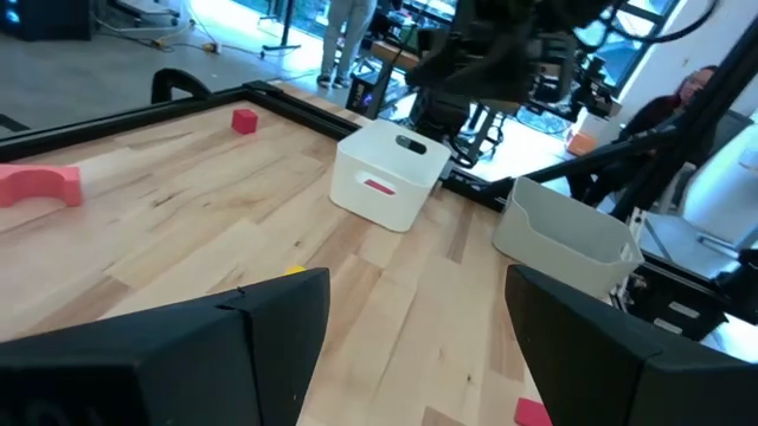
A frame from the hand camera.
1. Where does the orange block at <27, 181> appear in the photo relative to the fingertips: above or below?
above
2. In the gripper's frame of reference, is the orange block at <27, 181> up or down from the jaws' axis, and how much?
down by 3.8 centimetres
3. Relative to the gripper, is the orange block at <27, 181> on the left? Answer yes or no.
yes
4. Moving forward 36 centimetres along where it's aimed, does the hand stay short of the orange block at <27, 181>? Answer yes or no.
no
